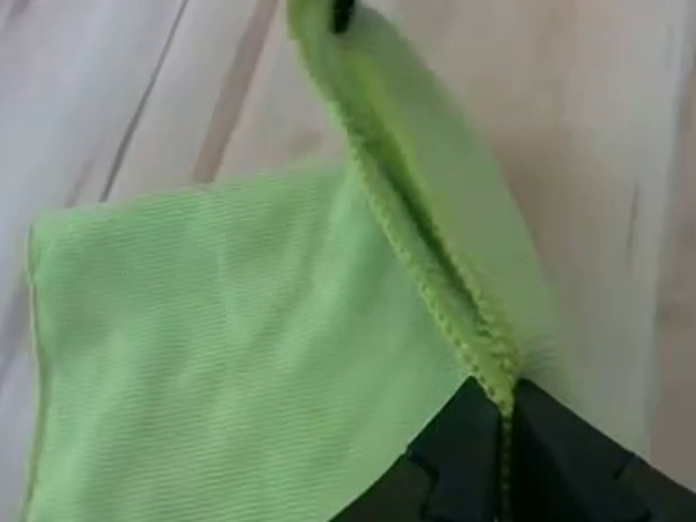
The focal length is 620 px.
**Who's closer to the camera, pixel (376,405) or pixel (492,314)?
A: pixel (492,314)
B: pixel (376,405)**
A

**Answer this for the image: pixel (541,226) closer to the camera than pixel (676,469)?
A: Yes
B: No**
B

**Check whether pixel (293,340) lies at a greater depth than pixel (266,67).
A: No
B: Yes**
A

